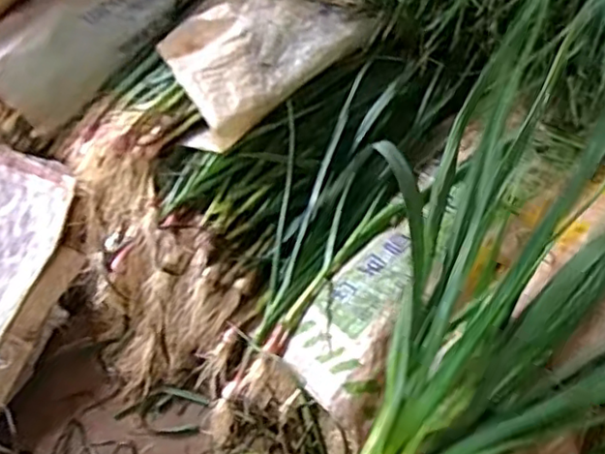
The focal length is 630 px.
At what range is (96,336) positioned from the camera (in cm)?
82.6

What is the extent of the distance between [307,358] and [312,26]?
42.5cm

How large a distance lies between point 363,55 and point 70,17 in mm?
406

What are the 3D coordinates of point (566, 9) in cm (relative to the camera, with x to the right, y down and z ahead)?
(29.8, -24.5, 69.3)

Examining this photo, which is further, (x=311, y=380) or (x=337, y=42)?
(x=337, y=42)

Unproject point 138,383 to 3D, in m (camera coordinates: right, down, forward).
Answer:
(-0.197, 0.192, 0.787)

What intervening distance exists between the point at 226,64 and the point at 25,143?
32.0cm

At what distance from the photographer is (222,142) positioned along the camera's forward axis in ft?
2.523

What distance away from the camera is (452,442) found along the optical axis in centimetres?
42.4

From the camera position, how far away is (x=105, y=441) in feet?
2.508

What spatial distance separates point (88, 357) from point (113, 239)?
16.2cm

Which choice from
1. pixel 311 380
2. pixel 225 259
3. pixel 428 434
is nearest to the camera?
pixel 428 434

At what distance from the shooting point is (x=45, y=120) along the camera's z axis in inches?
35.90

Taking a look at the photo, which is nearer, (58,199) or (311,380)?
(311,380)

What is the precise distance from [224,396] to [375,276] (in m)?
0.216

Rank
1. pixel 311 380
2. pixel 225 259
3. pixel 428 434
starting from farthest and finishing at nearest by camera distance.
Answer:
pixel 225 259 > pixel 311 380 > pixel 428 434

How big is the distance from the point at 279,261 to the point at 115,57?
0.396 m

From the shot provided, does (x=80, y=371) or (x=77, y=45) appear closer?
(x=80, y=371)

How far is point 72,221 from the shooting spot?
827 mm

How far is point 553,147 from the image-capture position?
76.4cm

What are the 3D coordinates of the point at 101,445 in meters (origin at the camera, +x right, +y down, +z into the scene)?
(-0.234, 0.258, 0.761)

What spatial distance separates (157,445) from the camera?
2.469ft

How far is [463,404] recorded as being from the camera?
426mm
